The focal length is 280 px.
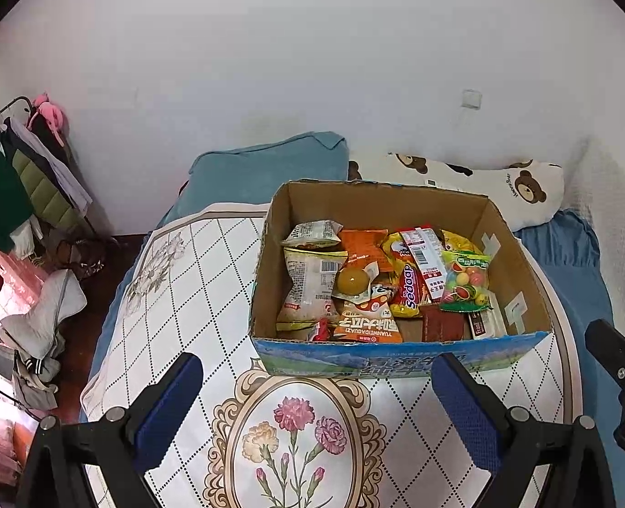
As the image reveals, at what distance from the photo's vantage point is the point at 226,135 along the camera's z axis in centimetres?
103.7

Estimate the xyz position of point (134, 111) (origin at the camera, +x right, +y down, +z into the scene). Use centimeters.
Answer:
(-75.5, -62.1, 90.4)

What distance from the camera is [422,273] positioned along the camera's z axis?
0.342m

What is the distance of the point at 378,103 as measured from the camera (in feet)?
3.000

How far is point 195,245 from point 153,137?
0.932 meters

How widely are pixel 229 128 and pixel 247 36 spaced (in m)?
0.390

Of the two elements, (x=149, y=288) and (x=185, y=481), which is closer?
(x=185, y=481)

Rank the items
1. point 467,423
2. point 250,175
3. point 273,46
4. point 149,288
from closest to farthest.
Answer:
point 467,423
point 149,288
point 273,46
point 250,175

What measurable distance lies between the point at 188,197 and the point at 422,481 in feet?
3.629

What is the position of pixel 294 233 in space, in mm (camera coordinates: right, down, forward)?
(-23, -27, 362)

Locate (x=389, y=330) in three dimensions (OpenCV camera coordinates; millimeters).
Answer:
(86, 83, 292)

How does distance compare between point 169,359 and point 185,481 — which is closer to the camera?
point 185,481

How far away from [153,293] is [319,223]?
0.883 feet

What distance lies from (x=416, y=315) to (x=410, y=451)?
162 millimetres

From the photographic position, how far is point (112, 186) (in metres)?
1.193

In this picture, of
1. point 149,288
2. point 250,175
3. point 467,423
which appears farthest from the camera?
point 250,175

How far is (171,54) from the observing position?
2.445 ft

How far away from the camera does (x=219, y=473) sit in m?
0.219

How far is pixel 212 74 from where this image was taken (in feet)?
2.729

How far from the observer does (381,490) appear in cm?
20.7

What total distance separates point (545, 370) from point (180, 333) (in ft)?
1.672

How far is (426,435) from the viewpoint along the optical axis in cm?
24.3

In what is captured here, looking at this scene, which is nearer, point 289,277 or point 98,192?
point 289,277
